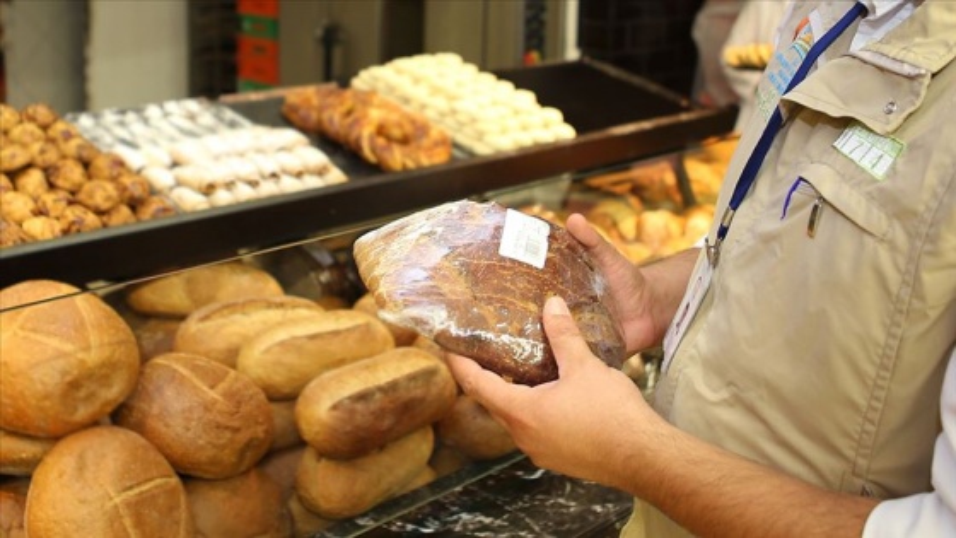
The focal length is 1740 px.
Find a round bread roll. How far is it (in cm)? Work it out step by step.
Pixel: (200, 415)
Opposite edges: (137, 386), (268, 446)
Apparent span = √((268 − 137)² + (446 − 386)²) = 144 px
Physical span ≈ 13.9 cm
Depth = focal length × physical span / apparent span = 1740 × 13.9 / 144 = 168.0 cm
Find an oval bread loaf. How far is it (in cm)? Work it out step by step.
Pixel: (374, 402)
Opposite edges: (299, 429), (449, 374)
Apparent span = √((449 − 299)² + (429 − 374)²) = 160 px
Physical span ≈ 15.9 cm
Depth = focal length × physical span / apparent span = 1740 × 15.9 / 160 = 172.9 cm
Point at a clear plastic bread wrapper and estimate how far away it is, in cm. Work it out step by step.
Pixel: (487, 284)
Opposite edges: (357, 246), (620, 332)
Apparent span = √((620 − 357)² + (332 − 246)²) = 277 px
Physical span ≈ 24.0 cm
Depth = focal length × physical span / apparent span = 1740 × 24.0 / 277 = 150.8 cm
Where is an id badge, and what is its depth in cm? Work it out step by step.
Pixel: (687, 309)
Opposite edges: (661, 368), (707, 262)
Apparent span = √((707 − 661)² + (368 − 262)²) = 116 px
Physical span ≈ 10.4 cm
Depth = focal length × physical span / apparent span = 1740 × 10.4 / 116 = 156.0 cm
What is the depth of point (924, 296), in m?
1.356
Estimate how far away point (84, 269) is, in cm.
221.8
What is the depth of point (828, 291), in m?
1.405
